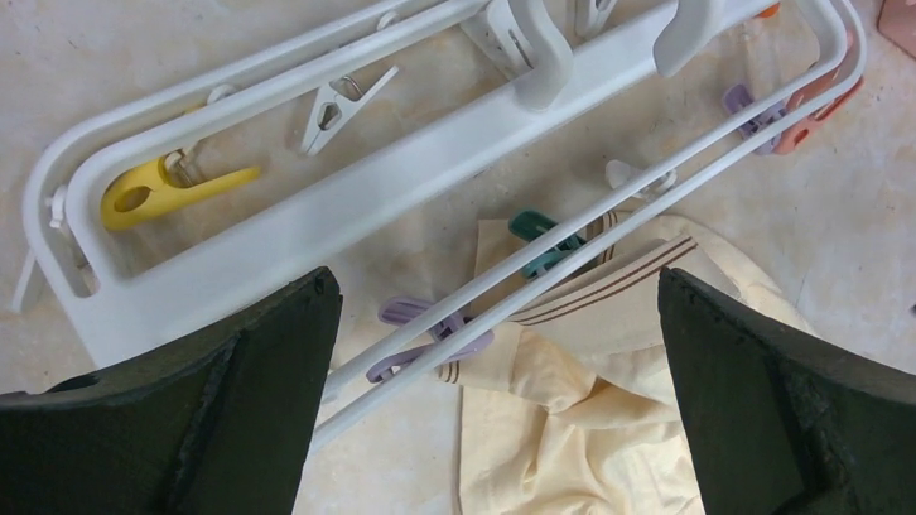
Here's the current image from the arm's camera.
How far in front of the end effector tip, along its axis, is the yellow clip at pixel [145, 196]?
2.2 inches.

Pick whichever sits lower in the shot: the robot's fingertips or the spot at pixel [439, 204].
The robot's fingertips.

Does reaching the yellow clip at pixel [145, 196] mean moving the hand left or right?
Left.

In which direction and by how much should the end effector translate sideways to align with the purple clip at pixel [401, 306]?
1.6 inches left.

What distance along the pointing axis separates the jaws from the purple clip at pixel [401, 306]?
1.3 inches.

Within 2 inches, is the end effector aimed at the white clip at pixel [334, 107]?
No.

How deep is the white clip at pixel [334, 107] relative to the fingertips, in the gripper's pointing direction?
4.0 inches.

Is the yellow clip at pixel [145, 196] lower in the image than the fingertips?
No.

